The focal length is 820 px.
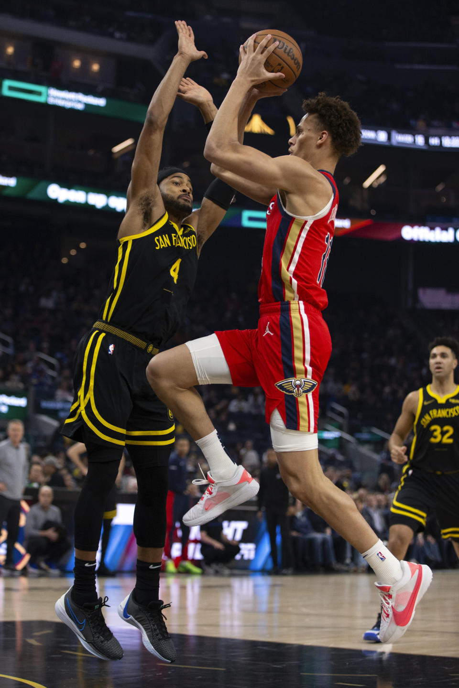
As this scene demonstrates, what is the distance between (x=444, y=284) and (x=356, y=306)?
4850mm

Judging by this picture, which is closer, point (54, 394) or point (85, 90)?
point (54, 394)

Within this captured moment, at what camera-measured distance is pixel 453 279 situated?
35781mm

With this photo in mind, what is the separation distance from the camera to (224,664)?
14.8ft

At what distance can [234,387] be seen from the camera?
25.3 m

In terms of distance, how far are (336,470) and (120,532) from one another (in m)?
7.66

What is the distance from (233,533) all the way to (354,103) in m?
25.1

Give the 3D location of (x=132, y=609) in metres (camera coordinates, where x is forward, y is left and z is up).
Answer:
(4.46, 0.53, -1.45)

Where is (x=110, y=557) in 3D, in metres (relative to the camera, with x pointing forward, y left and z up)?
(11.66, 1.70, -3.05)

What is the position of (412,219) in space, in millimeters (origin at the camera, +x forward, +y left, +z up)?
(32469, -7265, 4948)

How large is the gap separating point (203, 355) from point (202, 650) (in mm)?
2037

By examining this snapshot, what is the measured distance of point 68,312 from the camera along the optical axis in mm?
25875

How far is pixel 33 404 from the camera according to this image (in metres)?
19.8

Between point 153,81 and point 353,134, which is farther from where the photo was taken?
point 153,81

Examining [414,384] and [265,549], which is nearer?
[265,549]

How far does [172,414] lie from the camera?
4527mm

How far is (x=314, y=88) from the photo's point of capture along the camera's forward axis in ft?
111

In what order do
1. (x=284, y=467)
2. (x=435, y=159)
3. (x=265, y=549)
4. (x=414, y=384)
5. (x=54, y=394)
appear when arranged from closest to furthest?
(x=284, y=467)
(x=265, y=549)
(x=54, y=394)
(x=414, y=384)
(x=435, y=159)

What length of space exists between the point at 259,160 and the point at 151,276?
100cm

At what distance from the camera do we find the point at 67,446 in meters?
17.5

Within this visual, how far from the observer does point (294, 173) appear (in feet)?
12.8

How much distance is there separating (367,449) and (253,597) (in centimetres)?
1564

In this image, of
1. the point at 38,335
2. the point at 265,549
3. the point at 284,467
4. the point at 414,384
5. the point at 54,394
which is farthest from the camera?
the point at 414,384
